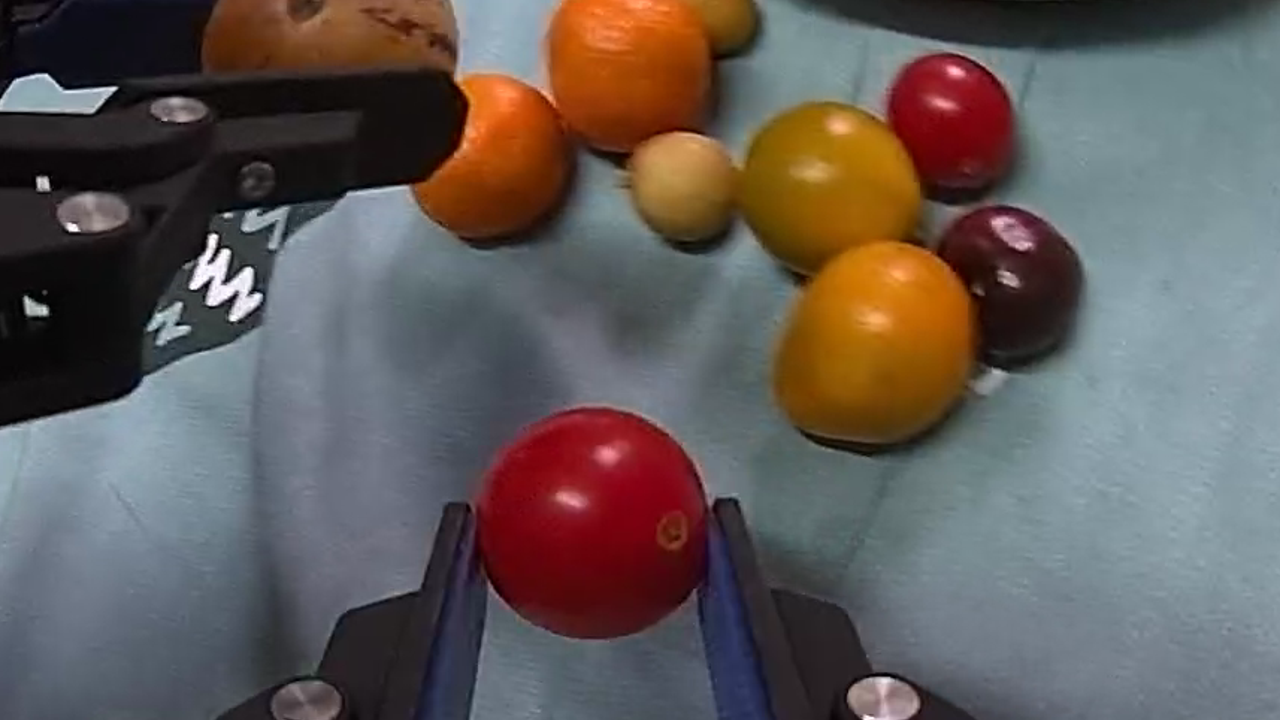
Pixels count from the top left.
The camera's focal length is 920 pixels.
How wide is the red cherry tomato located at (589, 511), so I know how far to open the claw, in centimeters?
2.8 centimeters.
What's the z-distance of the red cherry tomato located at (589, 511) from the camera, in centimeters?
10.4 centimeters.
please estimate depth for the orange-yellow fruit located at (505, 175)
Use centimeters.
23.1 centimeters.
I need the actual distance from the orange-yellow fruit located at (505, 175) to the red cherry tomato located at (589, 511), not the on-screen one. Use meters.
0.140 meters.
